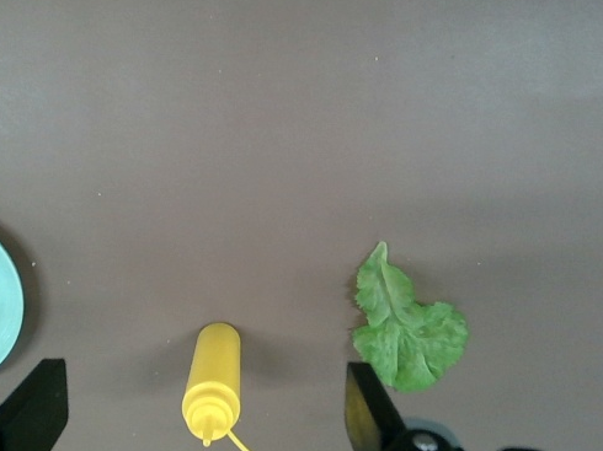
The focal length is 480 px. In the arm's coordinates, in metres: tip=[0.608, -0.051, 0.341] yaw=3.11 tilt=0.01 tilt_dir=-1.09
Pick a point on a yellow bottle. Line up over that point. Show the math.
Yellow bottle: pixel (209, 406)
Spot straight below the gripper: (230, 222)
Gap right in the picture ≈ -0.015 m
Gap up in the picture ≈ -0.124 m
Picture right, in the arm's axes = (cos(yaw), sin(yaw)) = (cos(3.11), sin(3.11)) = (-1.000, 0.032)
Picture up, in the arm's axes = (-sin(yaw), cos(yaw)) = (-0.032, -1.000)
Move = gap right × picture right + gap up × picture up = -0.015 × (-1.000, 0.032) + (-0.124) × (-0.032, -1.000) = (0.019, 0.124) m
Goal = tip + move = (0.608, -0.051) + (0.019, 0.124) = (0.627, 0.073) m
Distance to move = √(0.019² + 0.124²) = 0.125 m
Already lined up (within 0.02 m)? 0.125 ≥ 0.02, so no
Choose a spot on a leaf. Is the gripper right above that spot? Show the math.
Leaf: pixel (409, 339)
Spot straight below the gripper: (230, 222)
Gap right in the picture ≈ 0.190 m
Gap up in the picture ≈ -0.130 m
Picture right, in the arm's axes = (cos(yaw), sin(yaw)) = (cos(3.11), sin(3.11)) = (-1.000, 0.032)
Picture up, in the arm's axes = (-sin(yaw), cos(yaw)) = (-0.032, -1.000)
Move = gap right × picture right + gap up × picture up = 0.190 × (-1.000, 0.032) + (-0.130) × (-0.032, -1.000) = (-0.186, 0.136) m
Goal = tip + move = (0.608, -0.051) + (-0.186, 0.136) = (0.422, 0.085) m
Distance to move = √((-0.186)² + 0.136²) = 0.230 m
Lined up (within 0.02 m)? 0.230 ≥ 0.02, so no
